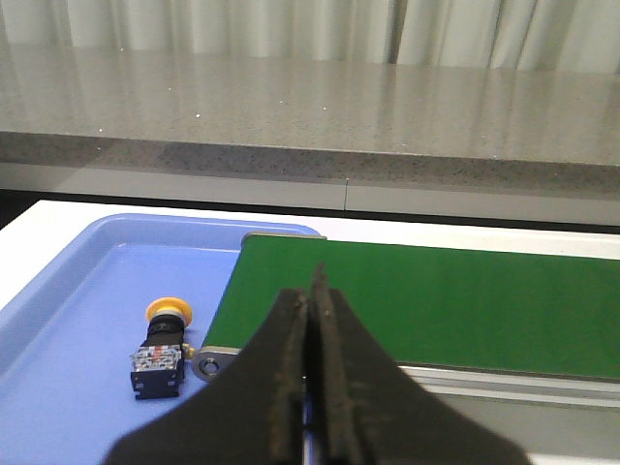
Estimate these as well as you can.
From where the camera stands, is the point at 15,170 or the point at 478,38 closer?
(1) the point at 478,38 (2) the point at 15,170
=> (2)
Find out if the point at 479,139 is farther than 2000 millimeters from the camera
(1) No (2) Yes
=> (1)
800 millimeters: is the point at 555,267 farther than that from the camera?
(1) Yes (2) No
=> (2)
Camera distance of the point at 346,367?
(1) 110 millimeters (2) 78 millimeters (3) 55 millimeters
=> (2)
Checking: how far is the point at 605,290 from my camera right now?
(1) 233 millimeters (2) 388 millimeters
=> (2)
Give the depth of the point at 458,187 relative to the camera.
(1) 603 millimeters (2) 331 millimeters
=> (1)
How far off is the point at 555,267 from the point at 605,290?
(1) 41 millimeters (2) 22 millimeters
=> (1)
